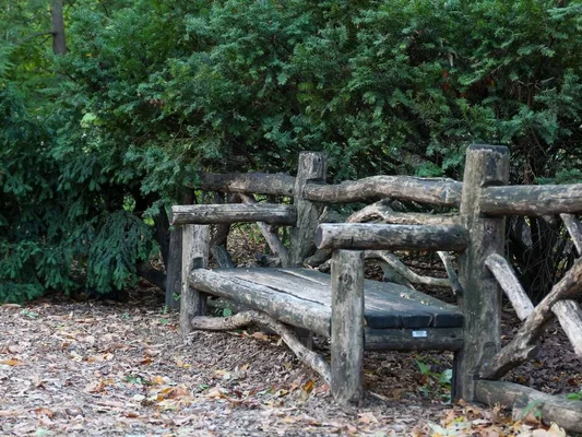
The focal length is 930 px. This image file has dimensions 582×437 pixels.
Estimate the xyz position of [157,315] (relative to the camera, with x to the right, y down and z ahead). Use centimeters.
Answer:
(-125, 91, 879)

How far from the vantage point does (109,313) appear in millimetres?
8796

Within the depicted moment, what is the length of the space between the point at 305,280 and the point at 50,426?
7.16ft

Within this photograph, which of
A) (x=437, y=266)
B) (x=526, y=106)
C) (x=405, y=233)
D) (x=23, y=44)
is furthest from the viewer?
(x=23, y=44)

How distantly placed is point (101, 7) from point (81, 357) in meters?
7.83

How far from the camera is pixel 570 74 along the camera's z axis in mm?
6098

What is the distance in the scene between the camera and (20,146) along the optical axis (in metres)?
9.05

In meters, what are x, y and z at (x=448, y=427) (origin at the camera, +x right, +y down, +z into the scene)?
(0.77, 1.02, 4.56)

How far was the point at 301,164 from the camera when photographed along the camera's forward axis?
7.05 meters

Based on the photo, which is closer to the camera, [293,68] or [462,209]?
[462,209]

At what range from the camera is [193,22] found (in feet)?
25.7

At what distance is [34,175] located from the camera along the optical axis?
9073 millimetres

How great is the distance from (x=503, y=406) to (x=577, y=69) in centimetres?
262

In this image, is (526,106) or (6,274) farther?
(6,274)

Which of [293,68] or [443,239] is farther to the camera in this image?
[293,68]

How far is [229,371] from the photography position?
20.5 ft

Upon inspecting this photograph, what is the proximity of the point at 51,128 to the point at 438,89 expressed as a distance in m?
4.41

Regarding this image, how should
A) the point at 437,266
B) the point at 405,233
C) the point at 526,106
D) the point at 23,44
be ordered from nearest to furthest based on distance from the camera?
1. the point at 405,233
2. the point at 526,106
3. the point at 437,266
4. the point at 23,44

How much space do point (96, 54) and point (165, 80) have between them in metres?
0.98

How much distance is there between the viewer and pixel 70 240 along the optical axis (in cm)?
902

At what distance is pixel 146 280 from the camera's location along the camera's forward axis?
10.1 m

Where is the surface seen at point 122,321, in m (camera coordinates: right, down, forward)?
(-1.50, 0.92, 8.33)

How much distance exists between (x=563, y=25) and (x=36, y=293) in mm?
5545
